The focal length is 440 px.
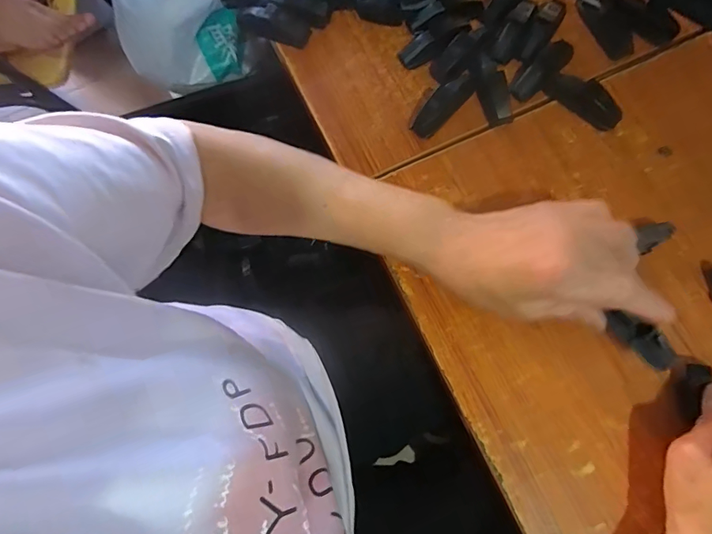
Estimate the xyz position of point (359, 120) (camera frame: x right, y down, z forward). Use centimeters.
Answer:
(0.5, -13.2, 40.0)

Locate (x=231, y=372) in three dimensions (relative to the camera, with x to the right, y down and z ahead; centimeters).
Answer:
(-7.8, 6.7, 29.0)

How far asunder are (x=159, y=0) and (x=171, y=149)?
52.0cm

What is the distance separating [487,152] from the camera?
1.250 ft

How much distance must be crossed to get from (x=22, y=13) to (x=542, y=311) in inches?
33.25

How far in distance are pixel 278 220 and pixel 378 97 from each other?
16.0cm

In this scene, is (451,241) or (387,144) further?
(387,144)

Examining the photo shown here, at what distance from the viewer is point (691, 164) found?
364mm

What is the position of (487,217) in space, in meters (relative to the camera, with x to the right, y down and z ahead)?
(0.094, -0.035, 0.307)

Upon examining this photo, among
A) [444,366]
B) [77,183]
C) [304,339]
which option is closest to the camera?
[77,183]

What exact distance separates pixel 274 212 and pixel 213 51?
57.3 centimetres

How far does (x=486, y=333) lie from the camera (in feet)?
1.093

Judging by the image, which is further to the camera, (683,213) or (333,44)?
(333,44)

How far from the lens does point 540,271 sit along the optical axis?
265 millimetres

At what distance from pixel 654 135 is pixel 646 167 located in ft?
0.114

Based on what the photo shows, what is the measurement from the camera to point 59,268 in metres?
0.204

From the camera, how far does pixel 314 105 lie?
1.346ft

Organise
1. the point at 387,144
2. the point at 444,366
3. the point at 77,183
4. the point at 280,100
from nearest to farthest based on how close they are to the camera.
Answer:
the point at 77,183 → the point at 444,366 → the point at 387,144 → the point at 280,100

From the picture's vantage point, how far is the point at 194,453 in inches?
8.97

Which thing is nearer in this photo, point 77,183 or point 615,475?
point 77,183

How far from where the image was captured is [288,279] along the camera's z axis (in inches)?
27.54

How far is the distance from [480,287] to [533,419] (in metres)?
0.115

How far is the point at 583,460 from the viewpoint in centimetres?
30.5
